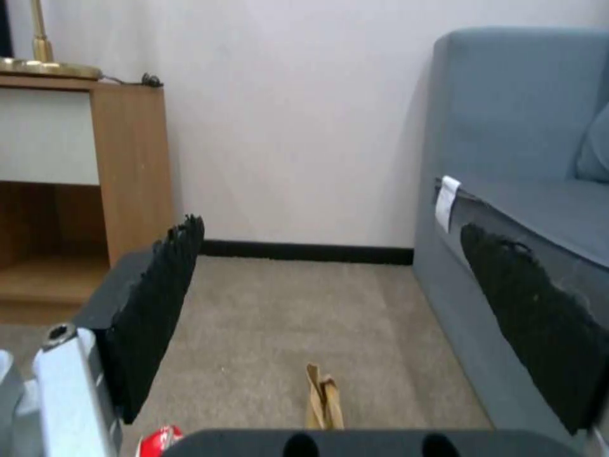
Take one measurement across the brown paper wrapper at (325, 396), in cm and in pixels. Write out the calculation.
Physical size ≈ 5.3 cm
Endpoints: (308, 396), (339, 396)
Apparent size = 339 − 308 = 31 px
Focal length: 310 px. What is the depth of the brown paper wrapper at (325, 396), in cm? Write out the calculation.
Depth = focal length × physical size / apparent size = 310 × 5.3 / 31 = 53.0 cm
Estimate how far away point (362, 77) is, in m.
0.995
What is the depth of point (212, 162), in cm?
105.8
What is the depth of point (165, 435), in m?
0.504
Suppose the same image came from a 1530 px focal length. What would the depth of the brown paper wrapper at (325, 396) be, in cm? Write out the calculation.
Depth = focal length × physical size / apparent size = 1530 × 5.3 / 31 = 261.6 cm
